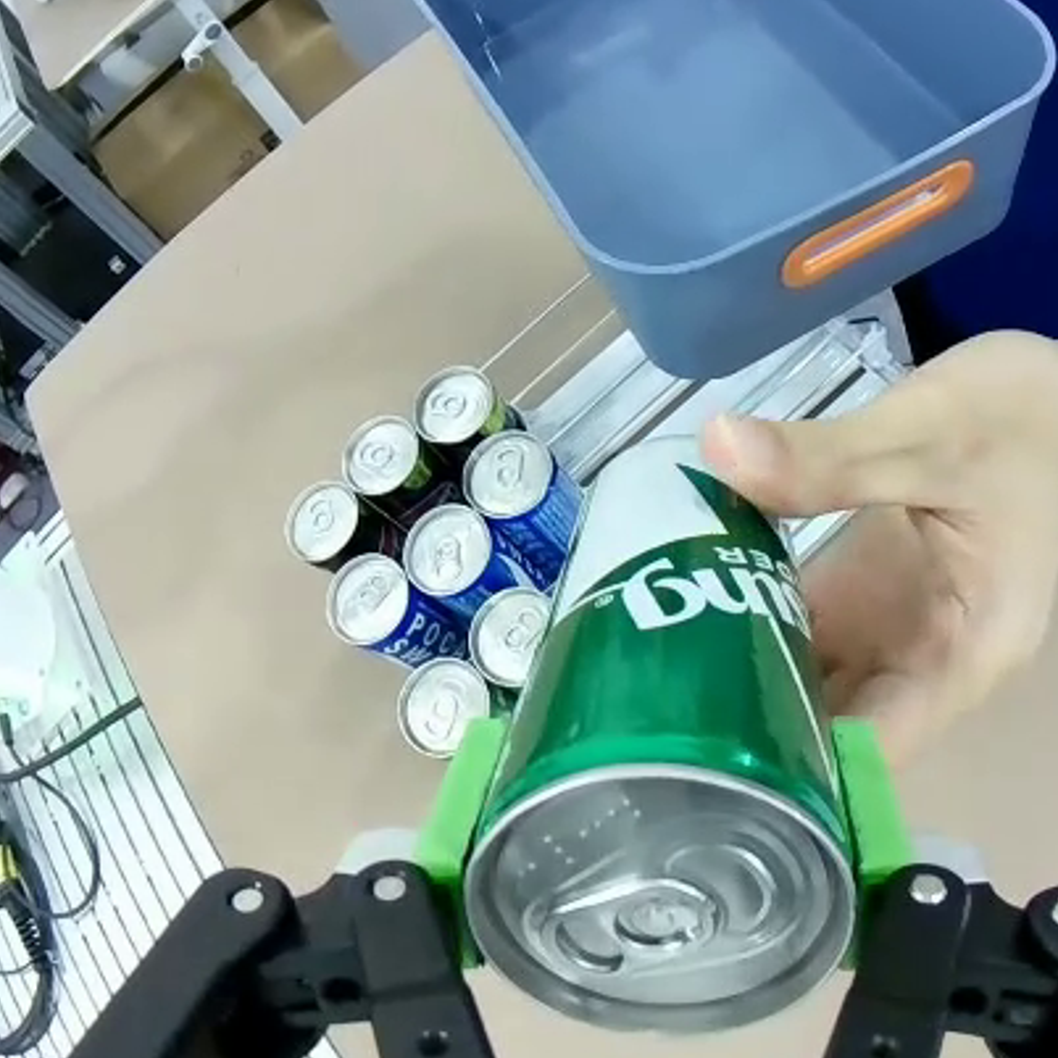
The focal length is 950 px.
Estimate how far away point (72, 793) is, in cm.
81.5
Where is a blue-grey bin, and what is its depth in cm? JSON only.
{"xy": [767, 96], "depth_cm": 43.1}
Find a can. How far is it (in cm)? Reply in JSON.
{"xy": [522, 490], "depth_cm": 50.7}
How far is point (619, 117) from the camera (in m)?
0.444
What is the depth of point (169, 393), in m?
0.785
